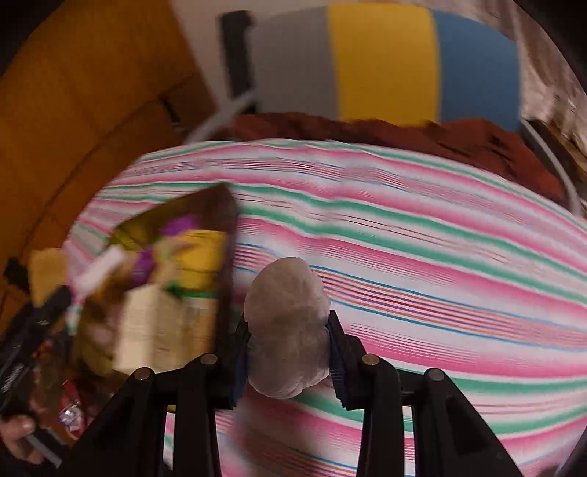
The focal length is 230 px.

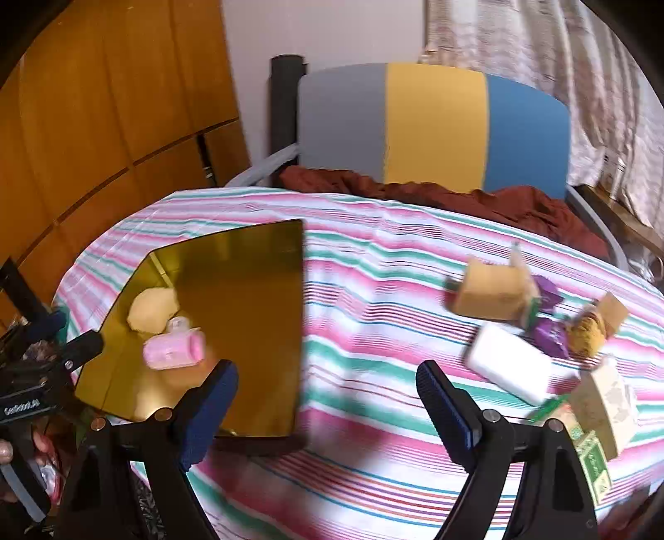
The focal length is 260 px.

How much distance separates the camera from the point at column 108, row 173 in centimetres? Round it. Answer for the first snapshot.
72cm.
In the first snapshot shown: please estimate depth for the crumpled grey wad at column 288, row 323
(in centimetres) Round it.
9cm.
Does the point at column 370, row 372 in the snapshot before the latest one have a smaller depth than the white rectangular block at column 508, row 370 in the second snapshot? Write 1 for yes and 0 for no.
1
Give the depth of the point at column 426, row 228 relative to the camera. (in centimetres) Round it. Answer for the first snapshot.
24cm.
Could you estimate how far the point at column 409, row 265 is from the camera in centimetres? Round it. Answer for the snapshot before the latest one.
22cm.
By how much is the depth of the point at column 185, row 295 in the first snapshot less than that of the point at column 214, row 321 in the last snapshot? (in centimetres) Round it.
6cm.
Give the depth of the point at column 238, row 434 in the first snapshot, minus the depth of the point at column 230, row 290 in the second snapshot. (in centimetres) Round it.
-17cm.
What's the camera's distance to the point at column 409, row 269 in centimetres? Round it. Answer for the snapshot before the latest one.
22cm.
